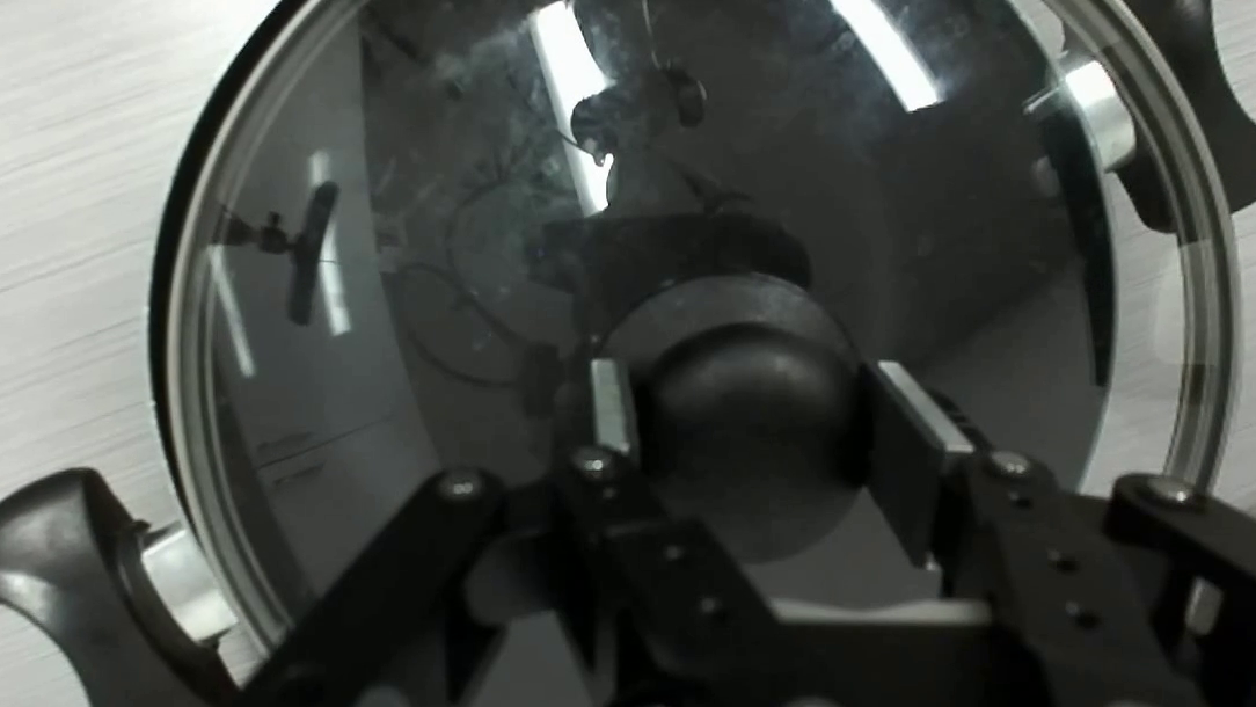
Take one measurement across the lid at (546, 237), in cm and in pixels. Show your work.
Real size ≈ 25.1 cm
Endpoints: (163, 305), (1194, 124)
Size in the image = √((1194 − 163)² + (305 − 124)²) = 1047 px
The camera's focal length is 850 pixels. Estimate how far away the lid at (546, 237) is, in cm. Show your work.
Distance = focal length × real size / size in the image = 850 × 25.1 / 1047 = 20.4 cm
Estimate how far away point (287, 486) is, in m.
0.215
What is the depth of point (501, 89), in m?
0.200
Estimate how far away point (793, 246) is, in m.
0.207
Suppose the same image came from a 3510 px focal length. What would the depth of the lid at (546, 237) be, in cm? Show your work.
Distance = focal length × real size / size in the image = 3510 × 25.1 / 1047 = 84.1 cm
